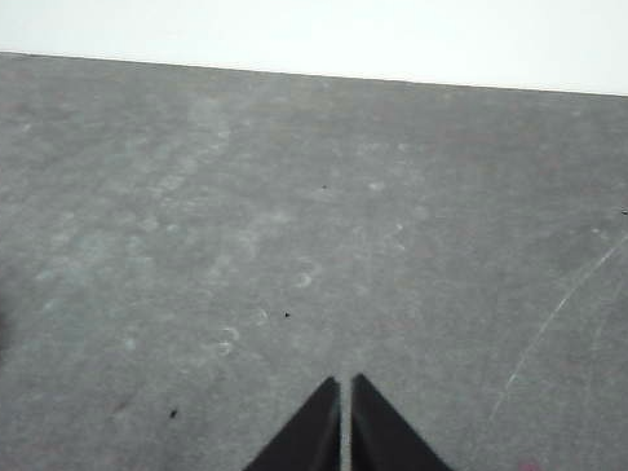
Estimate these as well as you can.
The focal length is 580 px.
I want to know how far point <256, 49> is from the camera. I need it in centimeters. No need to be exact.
It's roughly 72 cm from the lens.
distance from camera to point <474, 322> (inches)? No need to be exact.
Close to 13 in.
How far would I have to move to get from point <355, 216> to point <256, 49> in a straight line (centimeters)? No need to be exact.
~37 cm
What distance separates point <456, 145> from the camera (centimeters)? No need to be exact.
About 54 cm.
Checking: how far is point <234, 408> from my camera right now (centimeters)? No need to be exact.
The camera is 27 cm from point <234, 408>.
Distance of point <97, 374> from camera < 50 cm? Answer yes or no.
yes
